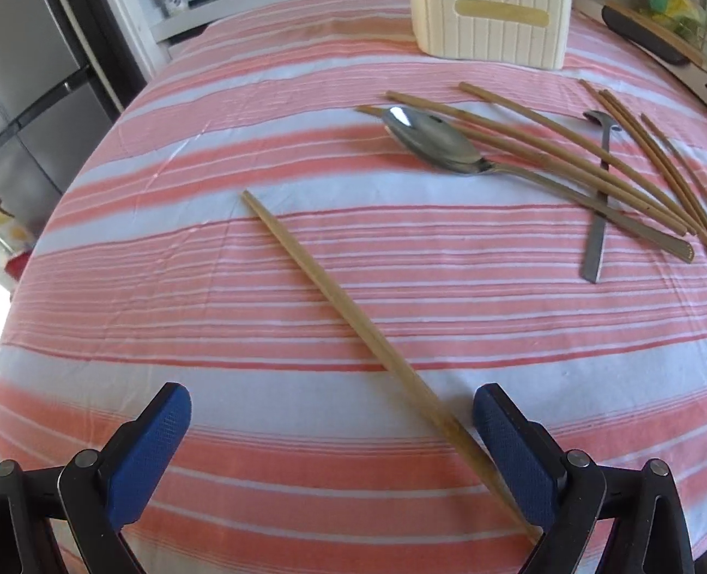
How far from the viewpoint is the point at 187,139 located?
23.3 cm

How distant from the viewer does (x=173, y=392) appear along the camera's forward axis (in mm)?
94

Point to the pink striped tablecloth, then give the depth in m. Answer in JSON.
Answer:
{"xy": [224, 268], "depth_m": 0.156}

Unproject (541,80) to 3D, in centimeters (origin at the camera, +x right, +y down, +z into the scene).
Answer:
(18.0, -19.3, 23.7)

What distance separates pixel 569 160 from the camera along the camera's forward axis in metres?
0.172

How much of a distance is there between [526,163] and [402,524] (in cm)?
19.8

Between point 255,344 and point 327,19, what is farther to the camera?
point 327,19

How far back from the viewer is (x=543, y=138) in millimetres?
189

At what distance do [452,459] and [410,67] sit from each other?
0.300 meters

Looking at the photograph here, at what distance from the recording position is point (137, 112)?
0.975ft

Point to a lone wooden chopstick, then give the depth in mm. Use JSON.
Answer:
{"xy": [350, 312], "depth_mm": 136}

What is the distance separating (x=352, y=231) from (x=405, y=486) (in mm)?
113

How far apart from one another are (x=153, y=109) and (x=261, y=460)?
0.369 m

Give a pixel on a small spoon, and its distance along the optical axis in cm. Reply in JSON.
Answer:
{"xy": [594, 250], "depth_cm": 14.0}

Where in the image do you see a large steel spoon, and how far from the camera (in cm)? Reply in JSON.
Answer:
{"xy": [434, 140], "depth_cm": 17.6}

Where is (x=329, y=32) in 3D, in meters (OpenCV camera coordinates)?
(-0.024, -0.322, 0.336)

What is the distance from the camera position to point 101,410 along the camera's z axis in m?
0.120

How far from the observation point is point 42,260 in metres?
0.188

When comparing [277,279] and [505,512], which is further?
[277,279]

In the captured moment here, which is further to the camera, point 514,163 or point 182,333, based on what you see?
point 514,163

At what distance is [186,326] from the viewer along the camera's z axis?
0.140 m

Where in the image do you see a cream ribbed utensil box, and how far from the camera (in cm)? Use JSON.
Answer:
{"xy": [489, 26], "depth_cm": 23.5}
